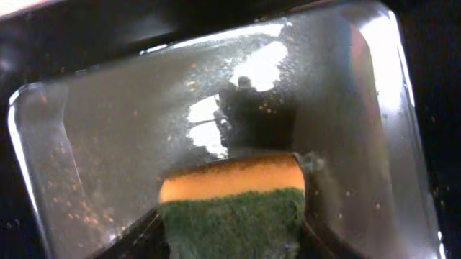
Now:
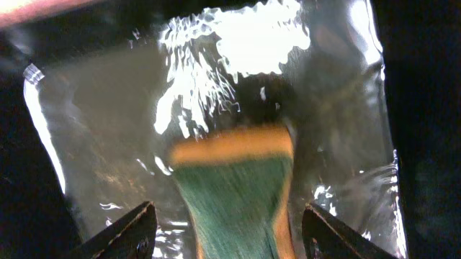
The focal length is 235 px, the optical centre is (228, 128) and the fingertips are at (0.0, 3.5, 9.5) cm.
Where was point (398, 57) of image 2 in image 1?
[431, 82]
